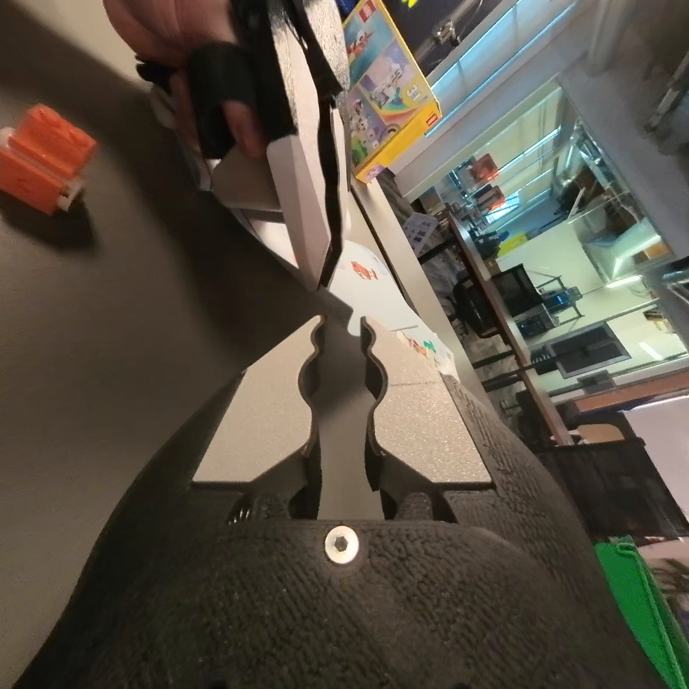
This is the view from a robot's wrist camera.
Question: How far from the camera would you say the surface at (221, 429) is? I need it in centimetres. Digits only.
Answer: 7.7

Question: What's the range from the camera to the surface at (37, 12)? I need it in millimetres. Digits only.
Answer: 144

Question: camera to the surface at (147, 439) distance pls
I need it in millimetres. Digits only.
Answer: 104

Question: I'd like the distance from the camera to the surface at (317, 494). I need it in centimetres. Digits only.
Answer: 14.7

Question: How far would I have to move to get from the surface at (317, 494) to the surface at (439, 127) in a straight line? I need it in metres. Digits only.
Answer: 5.711

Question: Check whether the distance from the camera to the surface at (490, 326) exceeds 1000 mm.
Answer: yes

